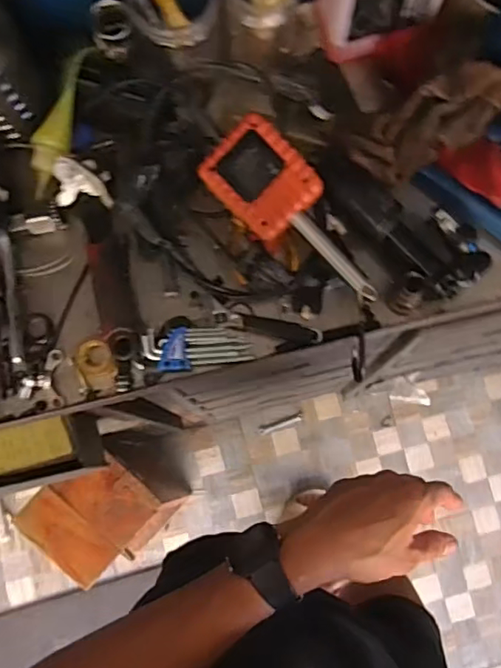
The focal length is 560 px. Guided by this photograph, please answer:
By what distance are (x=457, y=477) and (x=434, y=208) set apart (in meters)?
1.046

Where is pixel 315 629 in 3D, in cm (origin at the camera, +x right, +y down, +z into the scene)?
(5.7, 25.5, 45.3)

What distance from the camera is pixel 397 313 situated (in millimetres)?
646

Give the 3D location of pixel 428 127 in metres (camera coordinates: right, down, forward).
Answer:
(0.199, -0.223, 0.633)

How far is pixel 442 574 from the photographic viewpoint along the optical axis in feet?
4.536

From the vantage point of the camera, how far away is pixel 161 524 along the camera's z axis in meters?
1.440

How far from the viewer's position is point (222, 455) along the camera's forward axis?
150.1 cm

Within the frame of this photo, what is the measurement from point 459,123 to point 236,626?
557 mm

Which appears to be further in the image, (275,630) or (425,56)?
(425,56)

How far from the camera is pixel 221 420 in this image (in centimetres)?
150.8

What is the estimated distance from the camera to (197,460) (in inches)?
59.24

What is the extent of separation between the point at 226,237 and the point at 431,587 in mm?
1164

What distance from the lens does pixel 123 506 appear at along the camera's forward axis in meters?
1.070

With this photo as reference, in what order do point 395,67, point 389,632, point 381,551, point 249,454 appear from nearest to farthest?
point 381,551, point 389,632, point 395,67, point 249,454

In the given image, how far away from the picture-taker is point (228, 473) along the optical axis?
145.6 centimetres

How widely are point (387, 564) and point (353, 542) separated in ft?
0.109

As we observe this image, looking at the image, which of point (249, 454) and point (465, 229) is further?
point (249, 454)

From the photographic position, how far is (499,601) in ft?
4.523

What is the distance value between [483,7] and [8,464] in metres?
0.881

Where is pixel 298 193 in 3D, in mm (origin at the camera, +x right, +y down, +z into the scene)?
(54, -145, 619)

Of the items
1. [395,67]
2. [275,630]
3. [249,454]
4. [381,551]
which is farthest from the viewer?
[249,454]

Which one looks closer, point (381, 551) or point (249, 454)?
point (381, 551)

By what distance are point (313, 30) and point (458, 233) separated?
307 mm
